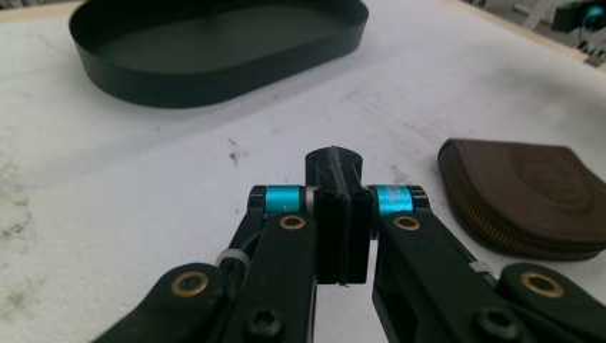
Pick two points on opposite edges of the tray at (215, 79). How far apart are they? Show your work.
Actual span ≈ 23.0 cm
Opposite edges: (79, 54), (345, 54)
Span in pixels = 345 - 79 = 266 px
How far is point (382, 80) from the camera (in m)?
0.307
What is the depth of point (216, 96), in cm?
23.8
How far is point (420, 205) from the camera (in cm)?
8.6
